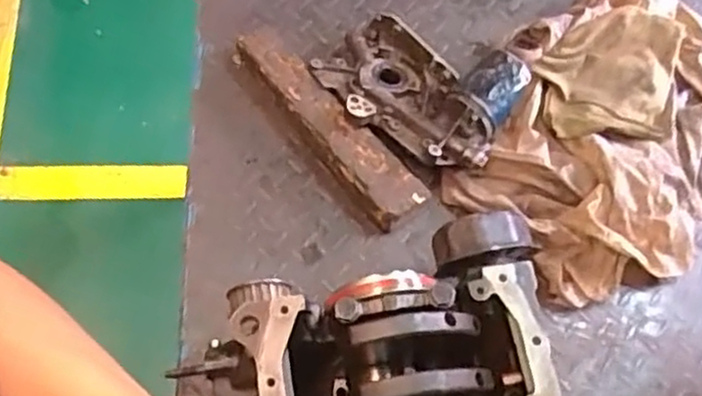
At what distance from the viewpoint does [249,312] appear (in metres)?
0.56

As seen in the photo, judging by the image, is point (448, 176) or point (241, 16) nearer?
point (448, 176)

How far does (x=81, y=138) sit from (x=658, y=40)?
4.360 ft

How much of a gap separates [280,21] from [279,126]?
0.18m

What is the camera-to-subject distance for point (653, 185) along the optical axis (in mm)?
866

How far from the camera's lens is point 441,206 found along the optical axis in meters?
0.90

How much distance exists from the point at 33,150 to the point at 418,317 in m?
1.49

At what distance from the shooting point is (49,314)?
0.39m

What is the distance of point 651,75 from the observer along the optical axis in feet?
3.11

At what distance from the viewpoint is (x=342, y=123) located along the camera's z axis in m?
0.92

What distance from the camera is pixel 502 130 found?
931 mm

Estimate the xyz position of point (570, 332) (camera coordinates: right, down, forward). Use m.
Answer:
(0.259, 0.160, 0.854)

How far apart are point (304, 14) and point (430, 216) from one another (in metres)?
0.37

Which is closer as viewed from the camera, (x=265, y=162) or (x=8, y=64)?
(x=265, y=162)

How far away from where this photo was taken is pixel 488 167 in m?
0.92

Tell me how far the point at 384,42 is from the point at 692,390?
0.57 m

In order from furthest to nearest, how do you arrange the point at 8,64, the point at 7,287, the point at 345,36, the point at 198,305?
the point at 8,64 → the point at 345,36 → the point at 198,305 → the point at 7,287

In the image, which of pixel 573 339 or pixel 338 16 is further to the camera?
pixel 338 16

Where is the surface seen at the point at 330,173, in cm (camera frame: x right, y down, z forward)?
(-2.7, -3.1, 92.1)

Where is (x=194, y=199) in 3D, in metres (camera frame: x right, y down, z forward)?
(-0.199, 0.002, 0.899)

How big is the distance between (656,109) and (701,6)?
28.9 centimetres

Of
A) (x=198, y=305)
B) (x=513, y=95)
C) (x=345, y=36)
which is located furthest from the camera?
(x=345, y=36)

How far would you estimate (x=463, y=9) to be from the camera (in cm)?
105.6
